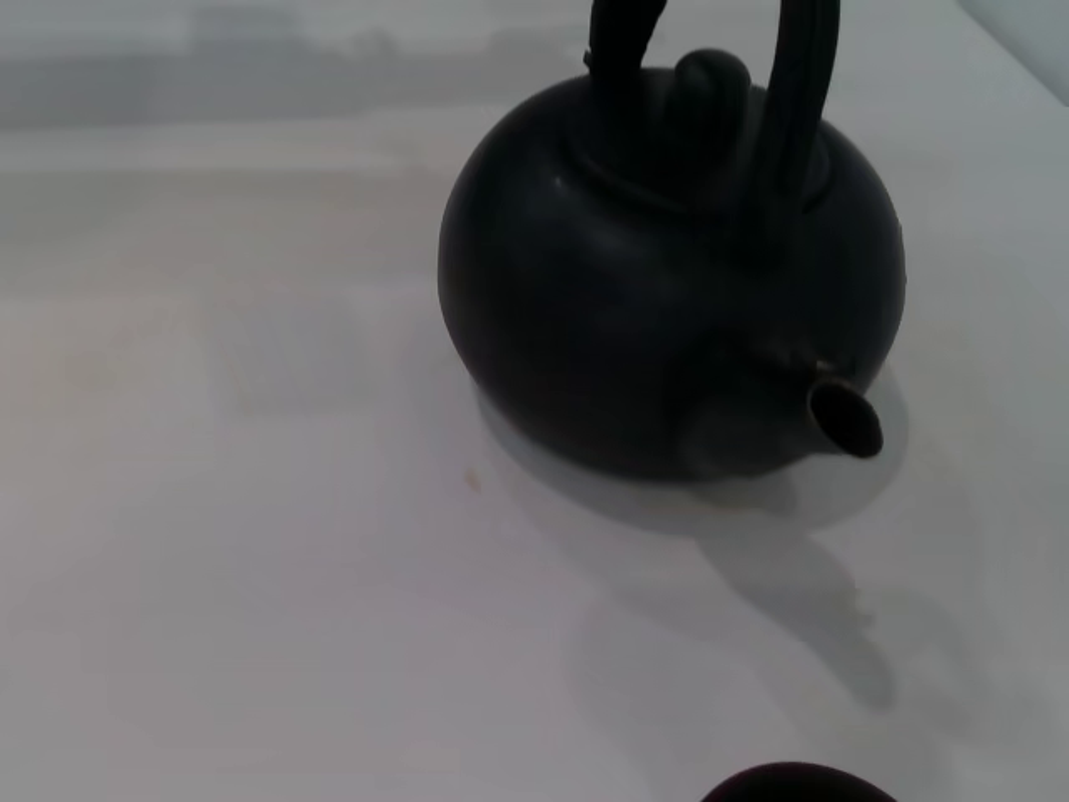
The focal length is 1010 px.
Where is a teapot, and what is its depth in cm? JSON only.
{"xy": [673, 259], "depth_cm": 23.7}
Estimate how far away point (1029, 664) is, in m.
0.260
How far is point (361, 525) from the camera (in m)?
0.269
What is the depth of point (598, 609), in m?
0.259
